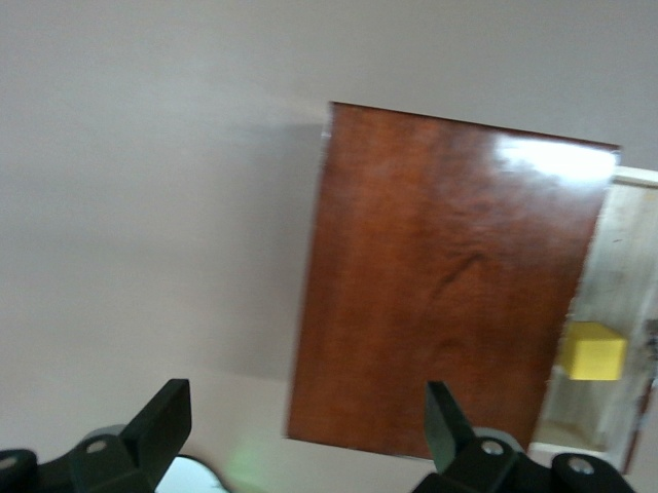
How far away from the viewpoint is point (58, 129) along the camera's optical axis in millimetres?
577

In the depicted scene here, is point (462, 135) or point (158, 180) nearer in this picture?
point (462, 135)

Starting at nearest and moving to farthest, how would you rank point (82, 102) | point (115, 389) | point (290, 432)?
1. point (290, 432)
2. point (82, 102)
3. point (115, 389)

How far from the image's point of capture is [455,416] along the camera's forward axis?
0.122 m

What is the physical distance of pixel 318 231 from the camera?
37.4 cm

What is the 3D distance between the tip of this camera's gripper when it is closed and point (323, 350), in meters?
0.238

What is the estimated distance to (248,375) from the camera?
2.109 feet

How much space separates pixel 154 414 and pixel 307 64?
516 millimetres

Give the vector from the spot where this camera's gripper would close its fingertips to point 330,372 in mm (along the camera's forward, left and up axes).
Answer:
(239, -9, -61)

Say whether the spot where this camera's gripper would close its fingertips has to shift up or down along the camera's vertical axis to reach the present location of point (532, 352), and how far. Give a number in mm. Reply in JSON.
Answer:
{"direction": "down", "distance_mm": 37}

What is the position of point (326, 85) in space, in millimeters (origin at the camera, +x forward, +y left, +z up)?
(543, 8, 226)

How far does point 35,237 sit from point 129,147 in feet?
0.702

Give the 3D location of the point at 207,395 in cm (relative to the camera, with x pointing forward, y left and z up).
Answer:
(65.6, 20.7, -24.0)

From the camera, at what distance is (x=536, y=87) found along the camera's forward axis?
529 millimetres

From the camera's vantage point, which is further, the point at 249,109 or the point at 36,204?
the point at 36,204

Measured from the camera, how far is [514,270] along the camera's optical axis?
370mm

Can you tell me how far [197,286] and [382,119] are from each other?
0.404m

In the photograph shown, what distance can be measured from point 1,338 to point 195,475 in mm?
396

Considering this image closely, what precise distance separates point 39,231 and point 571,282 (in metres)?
0.721

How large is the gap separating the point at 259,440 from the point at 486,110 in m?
0.623

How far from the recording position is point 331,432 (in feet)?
1.372

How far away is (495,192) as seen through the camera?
0.356 m

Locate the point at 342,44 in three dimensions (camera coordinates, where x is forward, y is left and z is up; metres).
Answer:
(0.531, -0.014, 0.277)

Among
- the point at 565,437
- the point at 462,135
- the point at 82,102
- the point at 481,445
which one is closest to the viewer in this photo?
the point at 481,445

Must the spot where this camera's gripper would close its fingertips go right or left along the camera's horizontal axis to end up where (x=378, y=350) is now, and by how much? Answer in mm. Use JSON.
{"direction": "right", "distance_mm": 56}

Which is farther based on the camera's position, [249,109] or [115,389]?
[115,389]

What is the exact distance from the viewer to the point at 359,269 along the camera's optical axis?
0.379 meters
